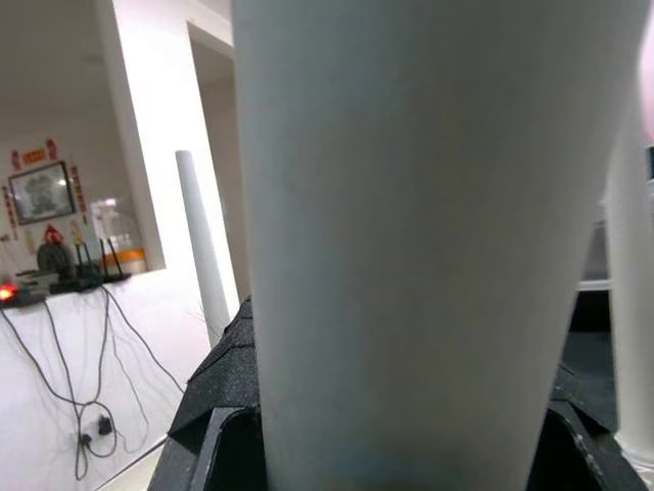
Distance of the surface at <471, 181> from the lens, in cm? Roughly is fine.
4 cm
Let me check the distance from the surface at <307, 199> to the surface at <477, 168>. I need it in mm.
18 mm
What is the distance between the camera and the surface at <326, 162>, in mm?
44 mm
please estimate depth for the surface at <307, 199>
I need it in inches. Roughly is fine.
2 in
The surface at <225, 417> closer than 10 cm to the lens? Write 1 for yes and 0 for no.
1
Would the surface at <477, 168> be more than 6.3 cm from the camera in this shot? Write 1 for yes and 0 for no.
0
